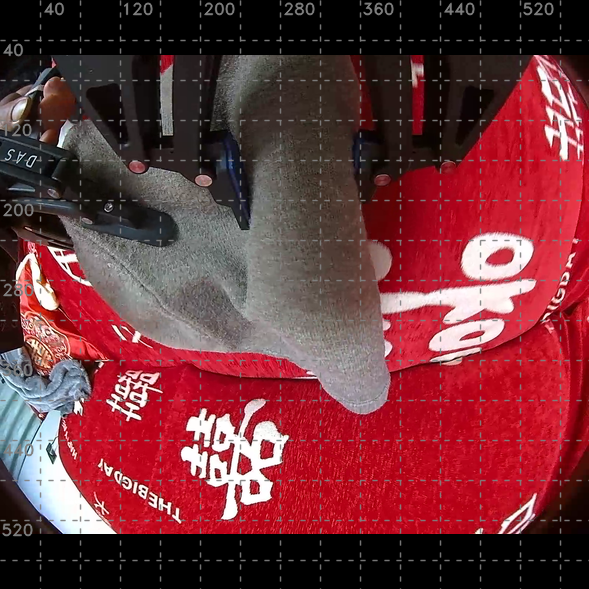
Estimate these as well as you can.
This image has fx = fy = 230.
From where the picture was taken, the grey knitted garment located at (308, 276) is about 0.105 meters away.
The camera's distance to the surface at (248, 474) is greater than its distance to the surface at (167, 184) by 0.120 meters.
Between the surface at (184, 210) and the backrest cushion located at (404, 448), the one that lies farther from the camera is the backrest cushion located at (404, 448).
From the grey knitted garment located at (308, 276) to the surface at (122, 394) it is 0.589 meters.
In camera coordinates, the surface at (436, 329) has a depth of 0.247 meters.
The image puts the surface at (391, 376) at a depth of 0.292 meters.
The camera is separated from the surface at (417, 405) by 0.232 meters.
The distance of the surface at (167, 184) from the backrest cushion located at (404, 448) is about 0.339 meters.
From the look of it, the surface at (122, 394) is 0.395 meters from the camera.
